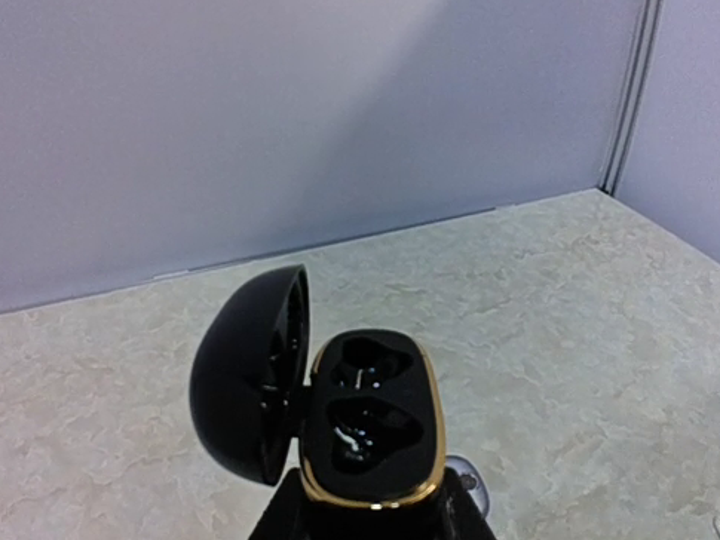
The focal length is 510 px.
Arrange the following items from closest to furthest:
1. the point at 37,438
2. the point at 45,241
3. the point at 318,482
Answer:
the point at 318,482 < the point at 37,438 < the point at 45,241

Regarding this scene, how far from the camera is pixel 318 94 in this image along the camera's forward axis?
55.0cm

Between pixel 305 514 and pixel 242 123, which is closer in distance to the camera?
pixel 305 514

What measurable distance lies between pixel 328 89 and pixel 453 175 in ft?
0.802

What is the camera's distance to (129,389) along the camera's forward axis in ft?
1.376

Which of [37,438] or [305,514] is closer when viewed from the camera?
[305,514]

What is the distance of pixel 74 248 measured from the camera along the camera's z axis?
50.8 cm

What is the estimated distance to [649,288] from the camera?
608 millimetres

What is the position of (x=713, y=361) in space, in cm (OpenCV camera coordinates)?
(41.3, 11.6, 48.9)

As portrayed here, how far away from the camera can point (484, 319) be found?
54.2 centimetres

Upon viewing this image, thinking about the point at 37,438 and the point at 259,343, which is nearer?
the point at 259,343

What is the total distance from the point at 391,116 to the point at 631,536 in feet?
1.730

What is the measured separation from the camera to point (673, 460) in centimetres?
38.0

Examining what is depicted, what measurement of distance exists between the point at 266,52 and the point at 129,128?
0.541 ft

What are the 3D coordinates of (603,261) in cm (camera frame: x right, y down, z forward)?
(34.2, -0.7, 65.5)

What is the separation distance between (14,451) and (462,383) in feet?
1.335

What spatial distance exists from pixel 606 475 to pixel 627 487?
0.072 feet

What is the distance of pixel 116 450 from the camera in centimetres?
36.5

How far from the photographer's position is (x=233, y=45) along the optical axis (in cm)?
47.5

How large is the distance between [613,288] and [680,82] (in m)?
0.434

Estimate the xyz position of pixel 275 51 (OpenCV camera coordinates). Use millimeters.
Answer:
(-91, -232, 499)

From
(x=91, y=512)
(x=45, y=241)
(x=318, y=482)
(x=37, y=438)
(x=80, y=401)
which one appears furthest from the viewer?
(x=45, y=241)

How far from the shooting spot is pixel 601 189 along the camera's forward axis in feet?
3.012
